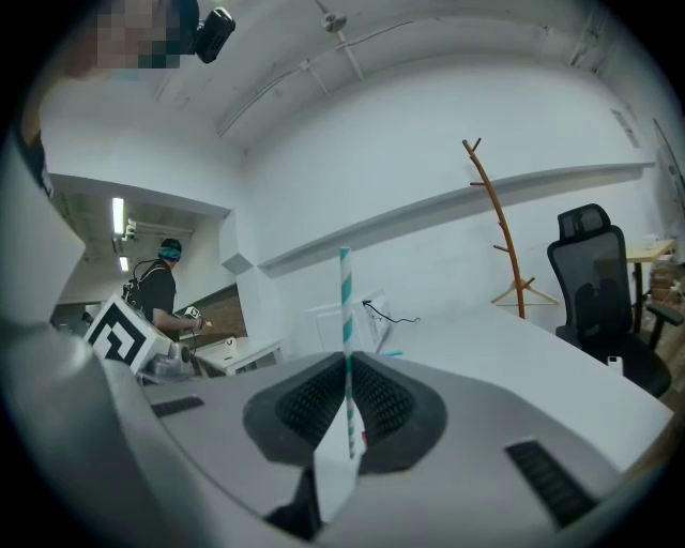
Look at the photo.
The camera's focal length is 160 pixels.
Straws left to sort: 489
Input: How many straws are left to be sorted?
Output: There are 489 straws left to be sorted.
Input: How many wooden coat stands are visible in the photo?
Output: There is one wooden coat stand.
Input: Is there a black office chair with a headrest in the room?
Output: Yes, there is.
Input: checking depth order, the surface at (354, 239) or the point at (346, 309) nearer the camera?
Output: the point at (346, 309)
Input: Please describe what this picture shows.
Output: A fisheye view from a gripper shows its jaws around a striped straw in a white-walled room with a table, an office chair, a wooden coat stand and people working nearby.
